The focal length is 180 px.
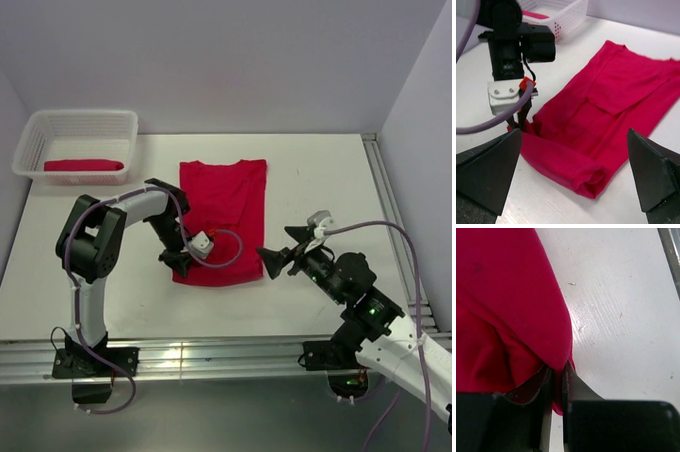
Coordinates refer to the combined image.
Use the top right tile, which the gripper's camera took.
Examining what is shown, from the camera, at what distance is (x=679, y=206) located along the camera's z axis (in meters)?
0.07

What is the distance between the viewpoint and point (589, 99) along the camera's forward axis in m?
0.45

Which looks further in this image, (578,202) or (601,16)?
(601,16)

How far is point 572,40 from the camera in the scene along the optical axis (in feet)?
2.06

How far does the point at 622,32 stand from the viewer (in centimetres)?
60.3

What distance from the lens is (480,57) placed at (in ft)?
2.22

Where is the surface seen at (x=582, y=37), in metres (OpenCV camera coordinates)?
(0.050, -0.257, 0.628)

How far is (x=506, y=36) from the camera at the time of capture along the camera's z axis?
30.4 centimetres

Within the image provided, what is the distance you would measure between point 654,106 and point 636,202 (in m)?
0.21

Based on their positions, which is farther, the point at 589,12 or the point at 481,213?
the point at 589,12

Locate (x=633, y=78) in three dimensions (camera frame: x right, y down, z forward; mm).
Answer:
(166, -85, 452)

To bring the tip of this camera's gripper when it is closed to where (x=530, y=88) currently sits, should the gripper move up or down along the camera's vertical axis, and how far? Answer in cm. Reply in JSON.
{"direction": "up", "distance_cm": 4.8}

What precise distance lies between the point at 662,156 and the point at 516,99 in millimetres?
211

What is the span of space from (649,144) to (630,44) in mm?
524

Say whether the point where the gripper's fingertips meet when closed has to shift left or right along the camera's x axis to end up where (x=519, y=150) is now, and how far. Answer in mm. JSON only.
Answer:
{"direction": "left", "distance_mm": 43}

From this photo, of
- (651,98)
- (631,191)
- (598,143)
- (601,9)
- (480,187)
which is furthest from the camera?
(601,9)

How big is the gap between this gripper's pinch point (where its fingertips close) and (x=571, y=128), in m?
0.26

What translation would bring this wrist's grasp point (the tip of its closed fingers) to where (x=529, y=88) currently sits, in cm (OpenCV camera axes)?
(-5.4, -5.0, 9.6)

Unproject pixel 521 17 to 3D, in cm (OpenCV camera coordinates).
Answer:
(-7.5, -15.1, 29.5)

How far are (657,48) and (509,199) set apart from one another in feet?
1.77

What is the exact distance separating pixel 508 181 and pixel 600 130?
0.922ft

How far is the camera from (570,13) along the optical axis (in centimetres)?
61.1

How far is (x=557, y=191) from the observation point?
1.110ft

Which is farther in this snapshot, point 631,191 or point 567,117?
point 567,117

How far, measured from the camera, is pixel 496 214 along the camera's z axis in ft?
0.37

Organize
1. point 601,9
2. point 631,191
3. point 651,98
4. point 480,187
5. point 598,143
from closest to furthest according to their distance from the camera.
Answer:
point 480,187 < point 631,191 < point 598,143 < point 651,98 < point 601,9

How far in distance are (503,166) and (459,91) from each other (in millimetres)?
556
